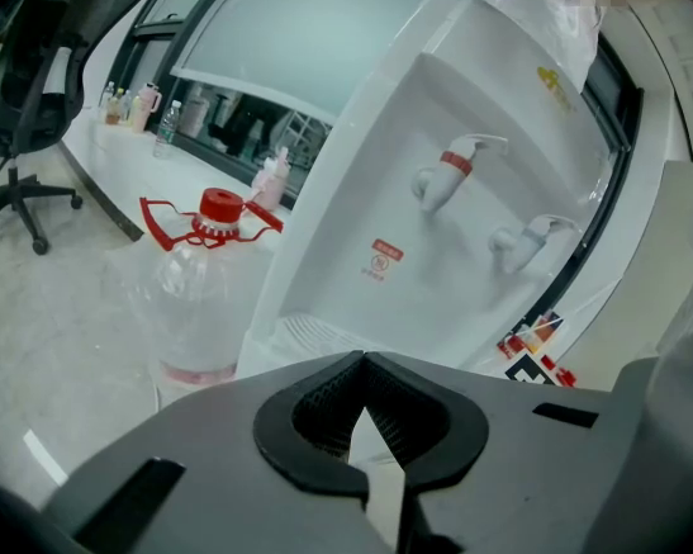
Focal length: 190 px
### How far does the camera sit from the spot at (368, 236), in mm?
187mm

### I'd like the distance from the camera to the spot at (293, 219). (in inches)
6.1in

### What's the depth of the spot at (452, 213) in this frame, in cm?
17.1cm

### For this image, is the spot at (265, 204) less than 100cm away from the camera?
Yes

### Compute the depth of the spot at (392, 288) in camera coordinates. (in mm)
212mm

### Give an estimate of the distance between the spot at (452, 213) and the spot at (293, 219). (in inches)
6.1in

